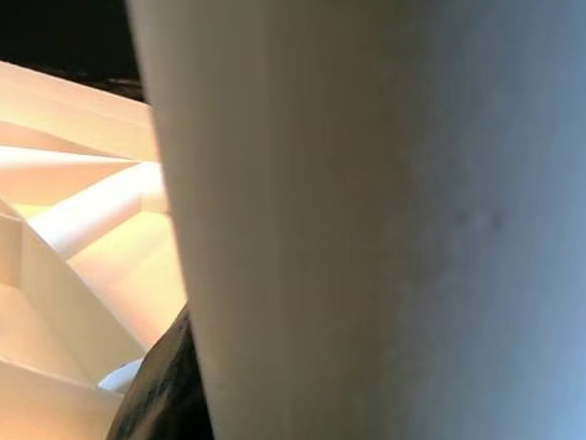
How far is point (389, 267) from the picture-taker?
0.161 ft

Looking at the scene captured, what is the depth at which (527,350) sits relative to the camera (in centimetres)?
5.2

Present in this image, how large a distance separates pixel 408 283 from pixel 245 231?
0.058ft

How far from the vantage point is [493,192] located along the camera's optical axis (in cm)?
4.5

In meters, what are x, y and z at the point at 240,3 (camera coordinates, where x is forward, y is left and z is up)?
(0.044, 0.005, 0.019)

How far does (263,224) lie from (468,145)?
0.071 feet

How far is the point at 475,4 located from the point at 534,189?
0.02 meters

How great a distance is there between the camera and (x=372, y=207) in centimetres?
4.7

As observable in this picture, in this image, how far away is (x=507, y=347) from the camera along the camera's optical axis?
0.171ft

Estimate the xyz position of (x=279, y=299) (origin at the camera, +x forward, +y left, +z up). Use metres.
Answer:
(0.054, 0.001, -0.008)

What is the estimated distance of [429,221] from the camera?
4.7 centimetres

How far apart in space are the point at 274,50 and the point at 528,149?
0.03 m

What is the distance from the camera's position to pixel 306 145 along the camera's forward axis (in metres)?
0.05

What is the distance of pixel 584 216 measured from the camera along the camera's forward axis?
46mm

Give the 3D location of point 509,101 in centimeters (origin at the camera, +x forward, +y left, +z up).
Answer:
(4.2, -1.9, 1.0)

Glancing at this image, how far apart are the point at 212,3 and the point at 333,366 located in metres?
0.04

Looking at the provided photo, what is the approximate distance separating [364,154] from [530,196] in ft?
0.05

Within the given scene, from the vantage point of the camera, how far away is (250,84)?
4.7cm
